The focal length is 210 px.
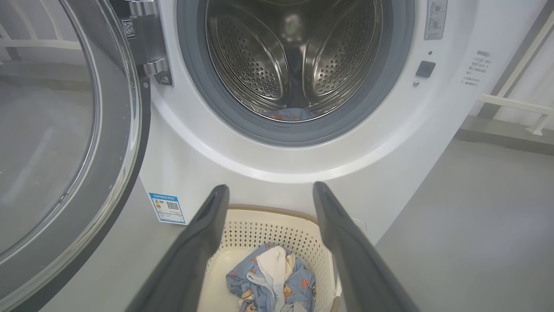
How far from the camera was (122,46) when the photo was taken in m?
0.178

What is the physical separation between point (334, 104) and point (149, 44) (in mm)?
290

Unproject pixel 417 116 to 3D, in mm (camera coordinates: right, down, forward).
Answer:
(222, -57, 333)

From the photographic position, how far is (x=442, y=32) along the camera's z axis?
0.269 m

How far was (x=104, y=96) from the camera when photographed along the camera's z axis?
0.197 meters

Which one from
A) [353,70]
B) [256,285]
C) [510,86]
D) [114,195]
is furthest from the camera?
[510,86]

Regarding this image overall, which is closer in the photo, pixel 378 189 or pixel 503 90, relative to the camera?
pixel 378 189

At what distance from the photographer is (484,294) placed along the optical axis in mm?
479

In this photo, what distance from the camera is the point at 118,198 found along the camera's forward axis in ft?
0.606

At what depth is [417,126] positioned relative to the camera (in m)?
0.337

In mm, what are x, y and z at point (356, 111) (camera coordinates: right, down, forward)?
(129, -67, 344)

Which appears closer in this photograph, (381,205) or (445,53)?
(445,53)

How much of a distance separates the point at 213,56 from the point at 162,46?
7.2 cm

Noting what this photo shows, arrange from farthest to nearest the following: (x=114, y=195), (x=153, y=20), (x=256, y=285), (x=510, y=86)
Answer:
1. (x=510, y=86)
2. (x=256, y=285)
3. (x=153, y=20)
4. (x=114, y=195)

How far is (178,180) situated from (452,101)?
0.492 m

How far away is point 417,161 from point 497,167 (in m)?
0.967

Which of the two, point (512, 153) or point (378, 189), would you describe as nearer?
point (378, 189)

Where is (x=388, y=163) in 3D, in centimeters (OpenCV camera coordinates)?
(20.0, 1.9, 38.1)

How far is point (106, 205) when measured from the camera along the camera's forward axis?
0.177m

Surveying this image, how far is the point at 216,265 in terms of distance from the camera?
1.572 ft

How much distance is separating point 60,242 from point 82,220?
20 mm

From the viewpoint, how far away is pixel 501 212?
28.11 inches

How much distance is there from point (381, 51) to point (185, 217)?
516 millimetres
